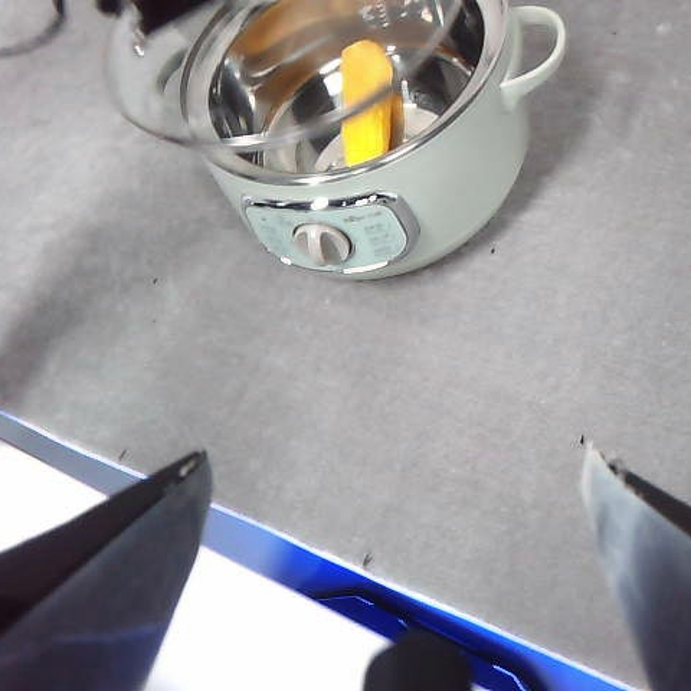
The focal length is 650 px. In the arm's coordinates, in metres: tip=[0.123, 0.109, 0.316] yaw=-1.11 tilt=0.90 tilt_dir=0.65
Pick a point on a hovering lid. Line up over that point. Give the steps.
Hovering lid: pixel (226, 89)
Where the gripper would land: (526, 640)
Offset right in the picture ≈ -0.184 m
Offset up in the picture ≈ 0.370 m
Picture right, in the arm's axes = (cos(yaw), sin(yaw)) = (cos(-1.11), sin(-1.11)) = (0.445, -0.896)
Picture up, in the arm's axes = (-sin(yaw), cos(yaw)) = (0.896, 0.445)
Move = offset right × picture right + offset up × picture up = -0.184 × (0.445, -0.896) + 0.370 × (0.896, 0.445) = (0.250, 0.330) m
New position = tip + move = (0.123, 0.109) + (0.250, 0.330) = (0.373, 0.439) m
Length of the move = √(0.250² + 0.330²) = 0.414 m
Lined up already (within 0.02 m)? 0.414 ≥ 0.02, so no
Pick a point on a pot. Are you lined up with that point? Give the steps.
Pot: pixel (426, 186)
Where the gripper would land: (526, 640)
Offset right in the picture ≈ -0.035 m
Offset up in the picture ≈ 0.261 m
Picture right, in the arm's axes = (cos(yaw), sin(yaw)) = (cos(-1.11), sin(-1.11)) = (0.445, -0.896)
Picture up, in the arm's axes = (-sin(yaw), cos(yaw)) = (0.896, 0.445)
Move = offset right × picture right + offset up × picture up = -0.035 × (0.445, -0.896) + 0.261 × (0.896, 0.445) = (0.218, 0.148) m
New position = tip + move = (0.123, 0.109) + (0.218, 0.148) = (0.341, 0.257) m
Length of the move = √(0.218² + 0.148²) = 0.263 m
Lined up (within 0.02 m)? 0.263 ≥ 0.02, so no
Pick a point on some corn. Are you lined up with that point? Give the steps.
Corn: pixel (363, 92)
Where the gripper would land: (526, 640)
Offset right in the picture ≈ -0.084 m
Offset up in the picture ≈ 0.370 m
Picture right, in the arm's axes = (cos(yaw), sin(yaw)) = (cos(-1.11), sin(-1.11)) = (0.445, -0.896)
Picture up, in the arm's axes = (-sin(yaw), cos(yaw)) = (0.896, 0.445)
Move = offset right × picture right + offset up × picture up = -0.084 × (0.445, -0.896) + 0.370 × (0.896, 0.445) = (0.294, 0.240) m
New position = tip + move = (0.123, 0.109) + (0.294, 0.240) = (0.417, 0.349) m
Length of the move = √(0.294² + 0.240²) = 0.380 m
Lined up (within 0.02 m)? 0.380 ≥ 0.02, so no
